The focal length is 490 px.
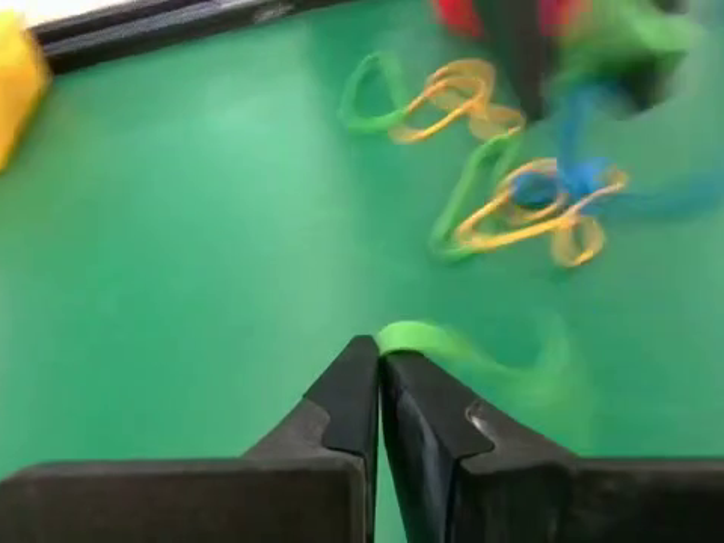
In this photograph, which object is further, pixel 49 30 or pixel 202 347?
pixel 49 30

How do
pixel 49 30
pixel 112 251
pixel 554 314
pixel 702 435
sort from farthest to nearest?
pixel 49 30, pixel 112 251, pixel 554 314, pixel 702 435

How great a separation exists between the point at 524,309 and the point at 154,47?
1.231 feet

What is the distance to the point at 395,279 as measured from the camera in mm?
219

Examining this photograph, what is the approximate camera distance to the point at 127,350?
8.58 inches

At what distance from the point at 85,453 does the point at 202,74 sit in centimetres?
28.2

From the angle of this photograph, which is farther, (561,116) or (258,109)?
(258,109)

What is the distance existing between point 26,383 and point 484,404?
0.227m

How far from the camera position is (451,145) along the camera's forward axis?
26.8cm

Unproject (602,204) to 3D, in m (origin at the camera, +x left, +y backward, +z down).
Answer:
(-0.108, -0.227, -0.030)

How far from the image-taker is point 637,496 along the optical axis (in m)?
0.036

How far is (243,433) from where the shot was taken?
186 millimetres

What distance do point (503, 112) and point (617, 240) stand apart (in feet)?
0.333

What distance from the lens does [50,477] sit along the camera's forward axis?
0.033 m

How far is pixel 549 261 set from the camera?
21.3 centimetres

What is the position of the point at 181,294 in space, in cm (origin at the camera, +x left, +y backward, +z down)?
(8.8, -23.3, 1.1)

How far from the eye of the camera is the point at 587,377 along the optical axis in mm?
179
